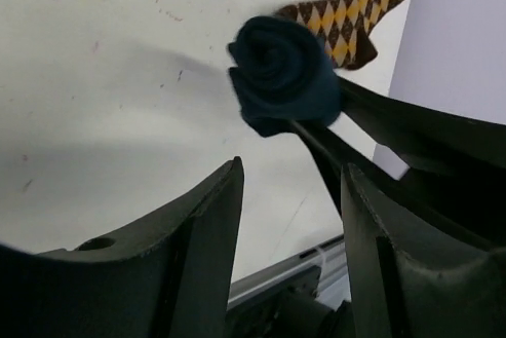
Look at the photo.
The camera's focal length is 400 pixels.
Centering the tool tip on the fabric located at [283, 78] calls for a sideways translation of 0.4 cm left.
